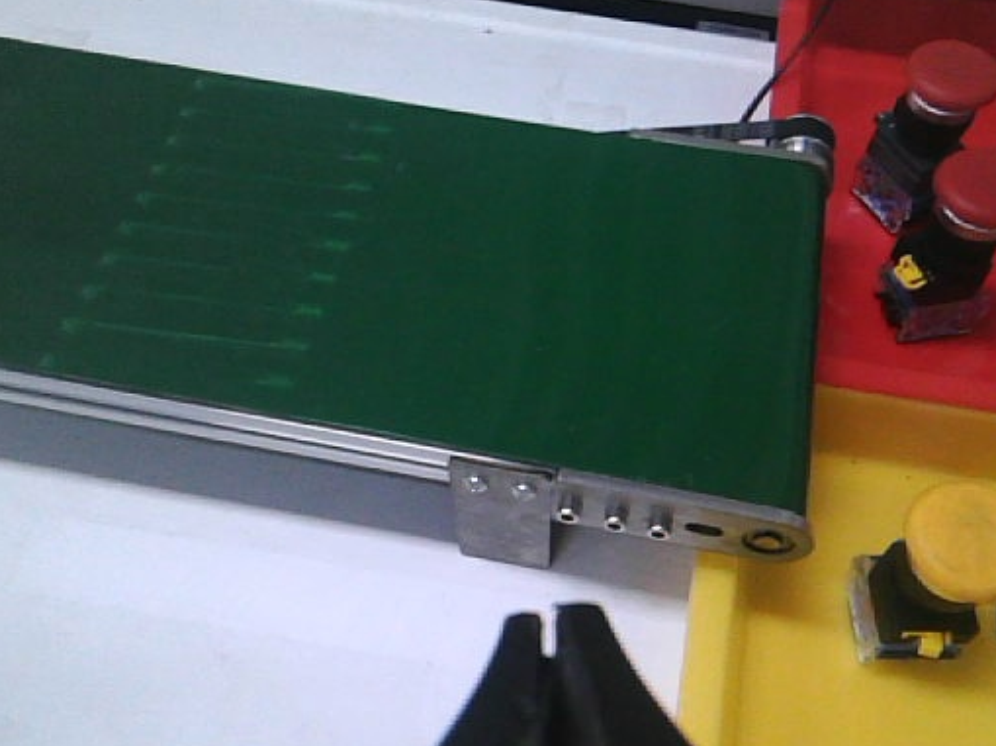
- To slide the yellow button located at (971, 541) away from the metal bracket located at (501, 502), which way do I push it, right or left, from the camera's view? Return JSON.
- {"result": "right"}
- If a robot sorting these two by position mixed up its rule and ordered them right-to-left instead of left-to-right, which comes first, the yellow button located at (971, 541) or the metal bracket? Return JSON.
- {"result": "the yellow button"}
